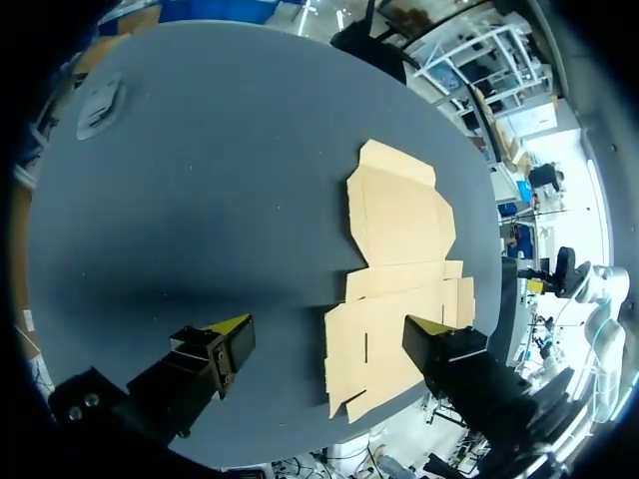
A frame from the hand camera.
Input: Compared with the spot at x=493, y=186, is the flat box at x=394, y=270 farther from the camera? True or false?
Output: false
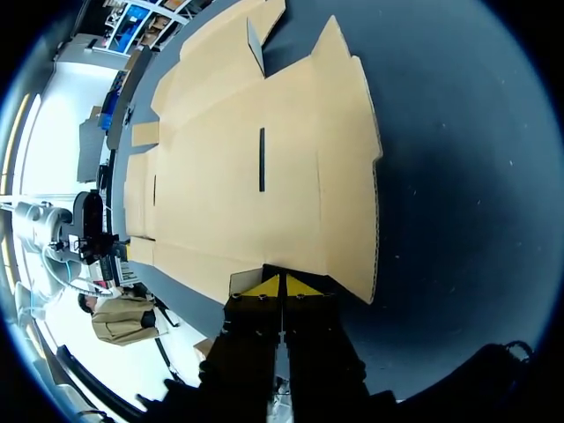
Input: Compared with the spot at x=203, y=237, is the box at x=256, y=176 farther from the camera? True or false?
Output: false
